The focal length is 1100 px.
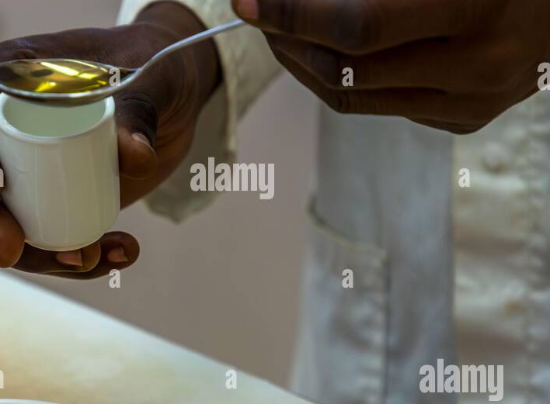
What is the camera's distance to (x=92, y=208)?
0.69 m

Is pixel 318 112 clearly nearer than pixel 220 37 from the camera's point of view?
No

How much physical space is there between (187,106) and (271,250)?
1140 mm

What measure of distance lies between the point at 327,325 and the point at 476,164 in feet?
0.83

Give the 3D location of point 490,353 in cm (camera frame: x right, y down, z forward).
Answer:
(20, 14, 101)

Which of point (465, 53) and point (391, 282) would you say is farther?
point (391, 282)

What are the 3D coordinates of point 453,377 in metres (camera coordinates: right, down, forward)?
(0.17, 0.17, 1.04)

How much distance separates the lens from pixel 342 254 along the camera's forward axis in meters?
1.11

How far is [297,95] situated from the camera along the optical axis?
1914 millimetres

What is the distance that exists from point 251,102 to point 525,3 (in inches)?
17.5

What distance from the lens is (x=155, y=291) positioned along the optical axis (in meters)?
2.15

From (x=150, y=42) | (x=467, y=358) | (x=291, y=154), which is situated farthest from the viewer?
(x=291, y=154)

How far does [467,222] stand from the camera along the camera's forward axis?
1.00 m

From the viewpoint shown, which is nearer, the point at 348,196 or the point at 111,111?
the point at 111,111

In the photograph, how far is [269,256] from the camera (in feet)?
6.66

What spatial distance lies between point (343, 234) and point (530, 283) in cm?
21

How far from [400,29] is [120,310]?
1.64 metres

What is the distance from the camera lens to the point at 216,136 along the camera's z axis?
1.02 m

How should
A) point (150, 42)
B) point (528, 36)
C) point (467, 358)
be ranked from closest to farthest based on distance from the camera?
point (528, 36), point (150, 42), point (467, 358)

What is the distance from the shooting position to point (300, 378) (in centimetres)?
122

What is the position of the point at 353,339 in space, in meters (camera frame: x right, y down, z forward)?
(0.08, 0.14, 1.12)

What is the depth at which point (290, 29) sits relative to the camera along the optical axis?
64 cm

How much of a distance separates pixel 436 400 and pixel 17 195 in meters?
0.54
